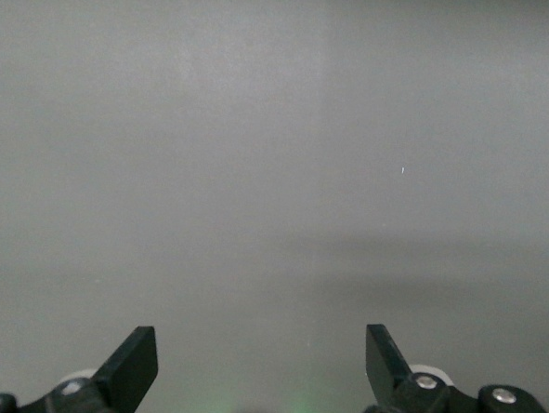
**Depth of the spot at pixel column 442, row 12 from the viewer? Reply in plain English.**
Close to 51.3 centimeters.

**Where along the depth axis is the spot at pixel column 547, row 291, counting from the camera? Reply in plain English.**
It's about 57.3 centimeters away.

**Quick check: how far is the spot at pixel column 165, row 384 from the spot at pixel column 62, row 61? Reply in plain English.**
I'd say 57.6 centimeters.

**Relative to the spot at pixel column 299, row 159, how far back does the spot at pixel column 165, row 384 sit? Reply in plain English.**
It's 9.4 centimeters deeper.

